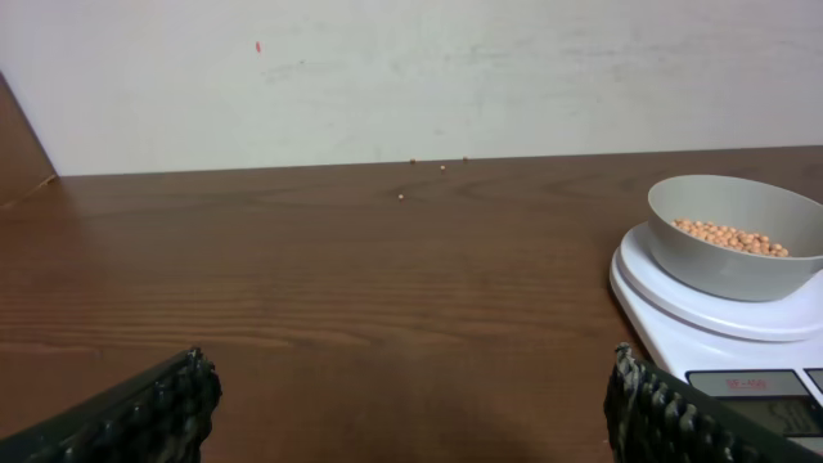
the bowl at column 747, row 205 forward separation from the jaw tips along the tool axis = 239 mm.
the display alignment move from the tool axis = Right: 208 mm and down: 123 mm.
the scale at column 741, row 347 along-axis offset from the fingertips = 138 mm.
fingertip approach offset of the display = 94 mm.
